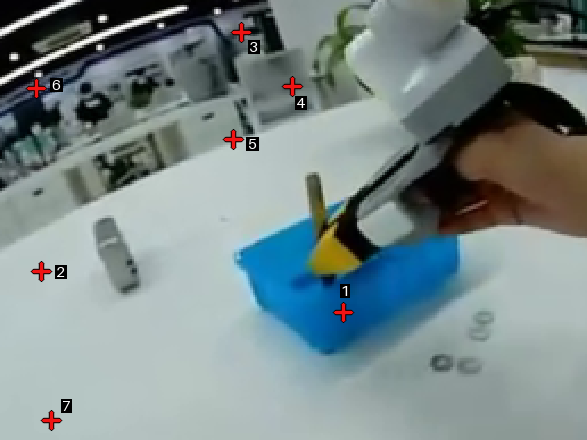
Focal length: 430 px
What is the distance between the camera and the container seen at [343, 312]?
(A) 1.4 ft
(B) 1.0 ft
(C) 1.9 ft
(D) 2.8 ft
B
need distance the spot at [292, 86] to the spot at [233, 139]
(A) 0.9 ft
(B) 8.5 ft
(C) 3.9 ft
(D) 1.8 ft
D
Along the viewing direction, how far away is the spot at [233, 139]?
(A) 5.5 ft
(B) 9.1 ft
B
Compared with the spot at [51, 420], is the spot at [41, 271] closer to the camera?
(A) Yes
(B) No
B
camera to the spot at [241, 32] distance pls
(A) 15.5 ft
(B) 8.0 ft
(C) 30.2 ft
A
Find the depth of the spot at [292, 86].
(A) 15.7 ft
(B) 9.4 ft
B
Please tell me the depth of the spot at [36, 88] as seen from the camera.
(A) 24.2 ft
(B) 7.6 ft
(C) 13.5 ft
C
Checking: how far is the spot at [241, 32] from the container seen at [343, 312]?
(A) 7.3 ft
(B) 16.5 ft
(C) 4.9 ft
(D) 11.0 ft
B
